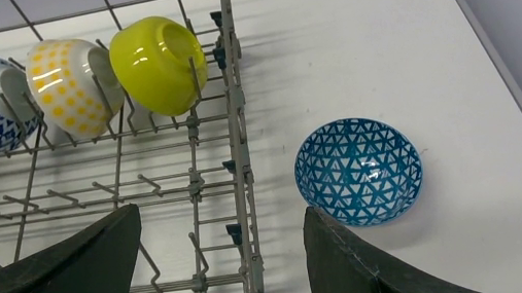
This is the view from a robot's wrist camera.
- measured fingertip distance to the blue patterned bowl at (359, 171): 0.31 metres
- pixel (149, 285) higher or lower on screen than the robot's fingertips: lower
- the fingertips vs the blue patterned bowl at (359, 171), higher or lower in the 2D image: lower
